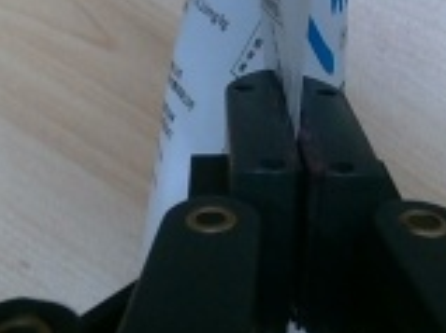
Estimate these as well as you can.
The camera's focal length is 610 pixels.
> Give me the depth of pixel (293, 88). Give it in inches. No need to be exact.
Close to 4in.
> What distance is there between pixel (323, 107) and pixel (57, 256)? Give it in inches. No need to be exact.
About 6in apart.
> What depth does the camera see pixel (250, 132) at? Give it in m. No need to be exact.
It's about 0.09m away.
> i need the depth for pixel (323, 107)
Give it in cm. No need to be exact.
Around 10cm.
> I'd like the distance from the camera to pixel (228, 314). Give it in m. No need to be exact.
Looks like 0.06m.
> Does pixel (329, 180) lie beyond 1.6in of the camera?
yep
